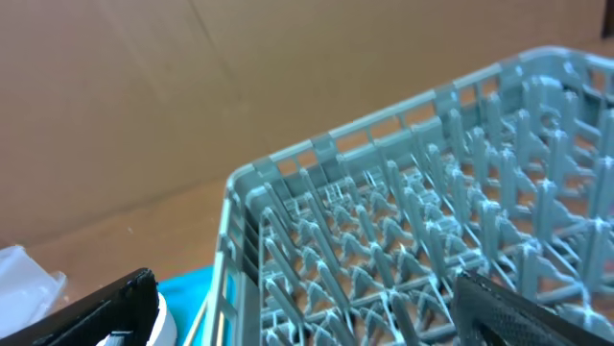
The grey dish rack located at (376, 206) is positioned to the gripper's right.
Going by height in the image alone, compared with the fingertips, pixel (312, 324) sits lower.
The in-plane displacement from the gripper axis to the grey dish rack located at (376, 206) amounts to 9.7 cm to the right and 14.9 cm down.
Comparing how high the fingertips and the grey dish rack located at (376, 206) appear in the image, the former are lower.
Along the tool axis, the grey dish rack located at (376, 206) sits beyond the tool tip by 29.8 cm.
